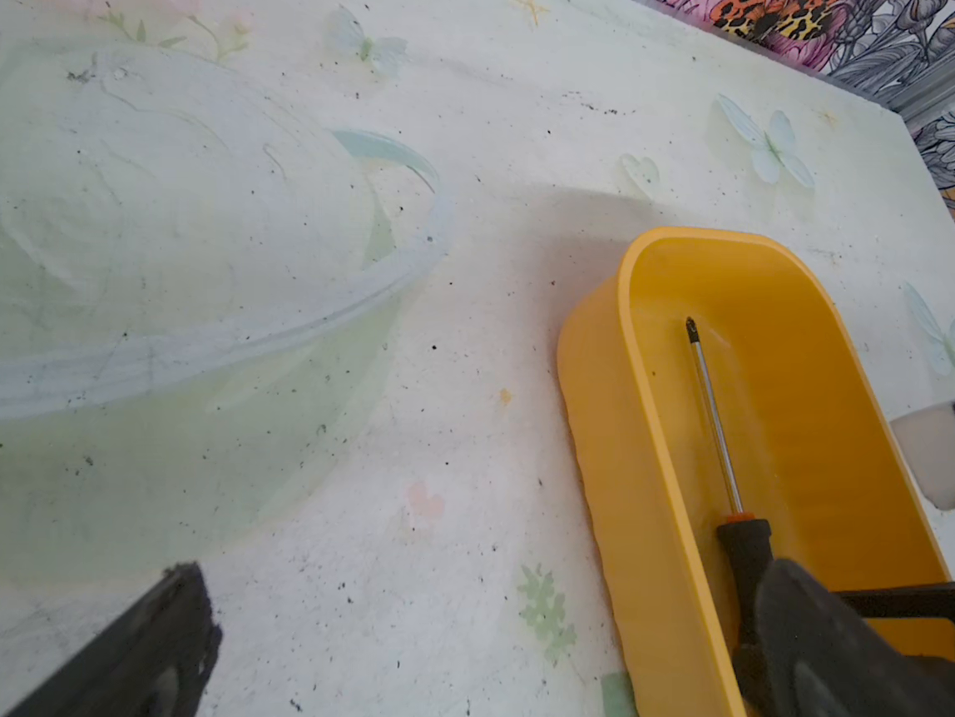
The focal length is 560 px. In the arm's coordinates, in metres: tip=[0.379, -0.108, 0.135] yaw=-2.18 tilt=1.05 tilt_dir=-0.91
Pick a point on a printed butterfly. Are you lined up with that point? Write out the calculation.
Printed butterfly: at (383, 52)
Going straight down, the gripper lands at: (310, 612)
Gap right in the image ≈ 0.002 m
Gap up in the image ≈ 0.252 m
Image right, in the arm's axes = (cos(yaw), sin(yaw)) = (cos(-2.18), sin(-2.18)) = (-0.572, -0.820)
Image up, in the arm's axes = (-sin(yaw), cos(yaw)) = (0.820, -0.572)
Move = gap right * image right + gap up * image up = 0.002 * (-0.572, -0.820) + 0.252 * (0.820, -0.572) = (0.205, -0.146) m
Goal = tip + move = (0.379, -0.108) + (0.205, -0.146) = (0.584, -0.254) m
Distance to move = sqrt(0.205^2 + (-0.146)^2) = 0.252 m
Lined up (within 0.02 m)? 0.252 >= 0.02, so no
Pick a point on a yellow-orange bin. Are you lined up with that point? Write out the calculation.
Yellow-orange bin: at (821, 475)
Going straight down, the gripper lands at: (310, 612)
Gap right in the image ≈ 0.261 m
Gap up in the image ≈ 0.060 m
Image right, in the arm's axes = (cos(yaw), sin(yaw)) = (cos(-2.18), sin(-2.18)) = (-0.572, -0.820)
Image up, in the arm's axes = (-sin(yaw), cos(yaw)) = (0.820, -0.572)
Move = gap right * image right + gap up * image up = 0.261 * (-0.572, -0.820) + 0.060 * (0.820, -0.572) = (-0.100, -0.248) m
Goal = tip + move = (0.379, -0.108) + (-0.100, -0.248) = (0.279, -0.356) m
Distance to move = sqrt((-0.100)^2 + (-0.248)^2) = 0.267 m
Lined up (within 0.02 m)? 0.267 >= 0.02, so no
